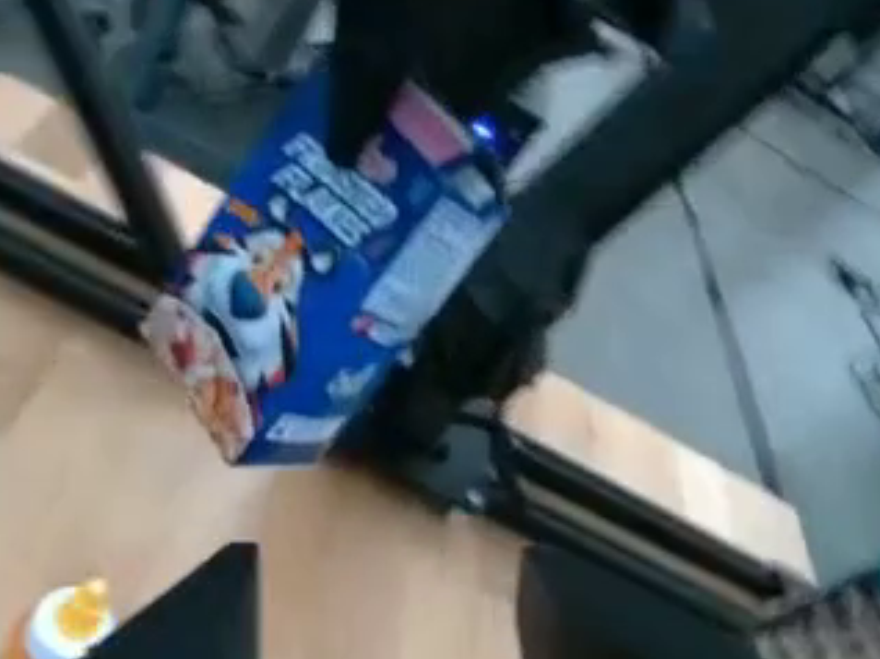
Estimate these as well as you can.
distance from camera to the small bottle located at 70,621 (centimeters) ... 30.1
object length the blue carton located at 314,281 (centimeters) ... 13.2
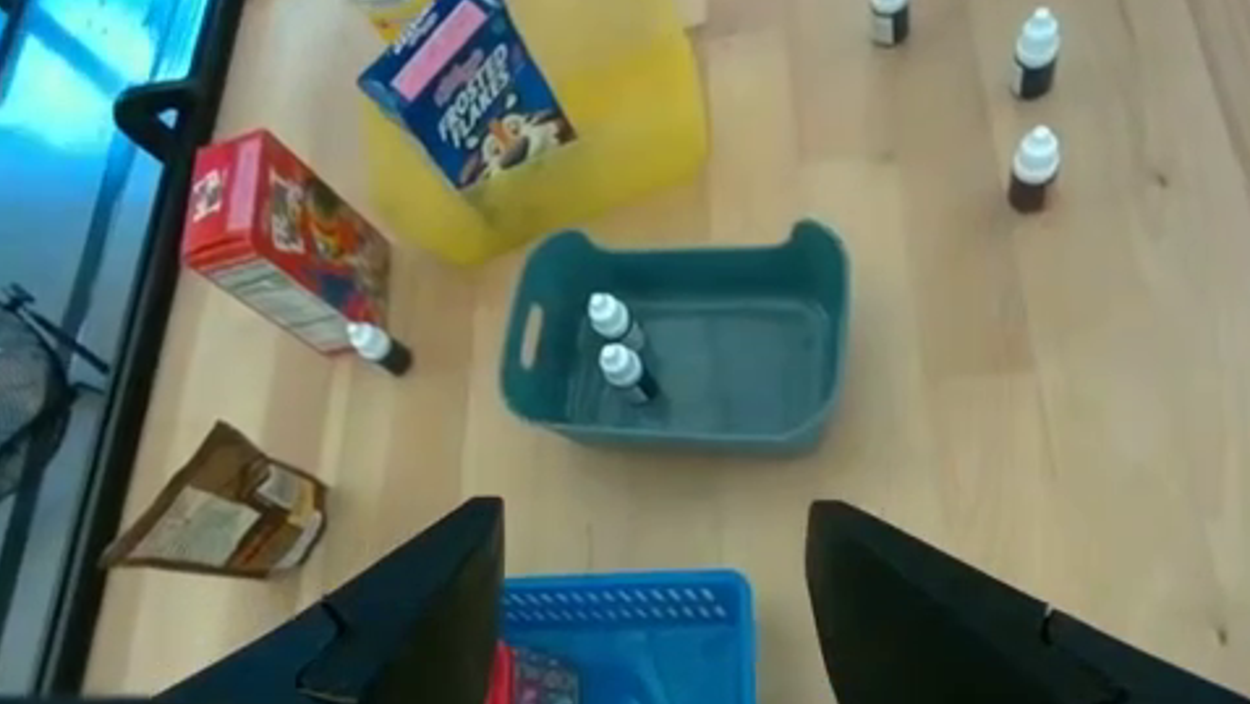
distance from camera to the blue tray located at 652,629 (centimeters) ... 37.9
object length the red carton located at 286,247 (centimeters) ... 11.6
